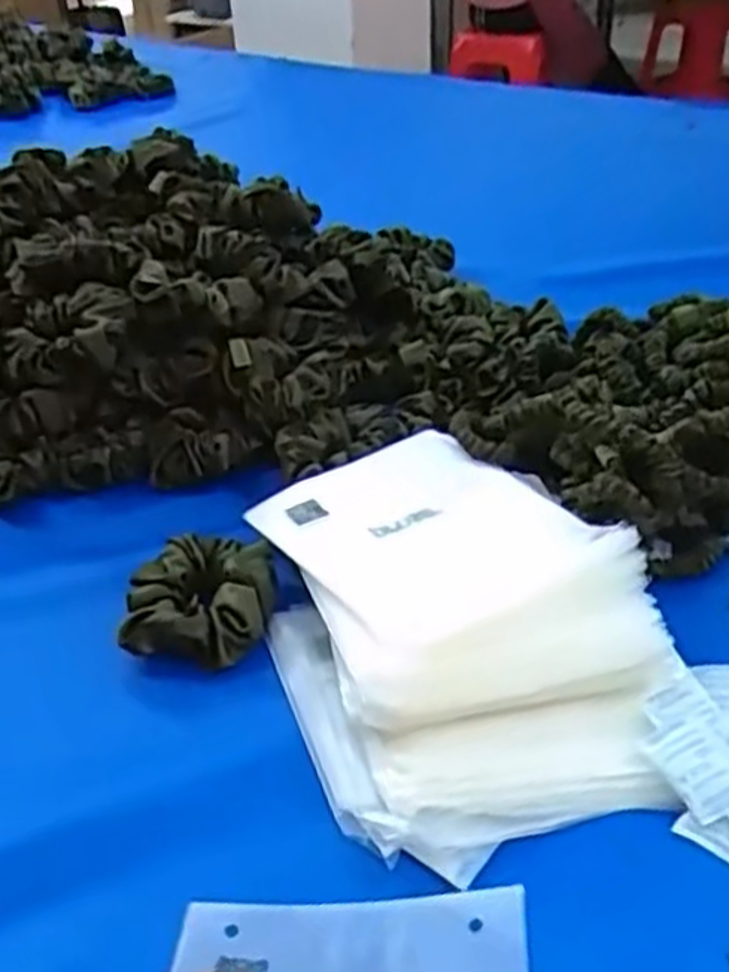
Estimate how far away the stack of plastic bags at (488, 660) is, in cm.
49.9
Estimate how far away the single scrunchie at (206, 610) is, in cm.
52.6
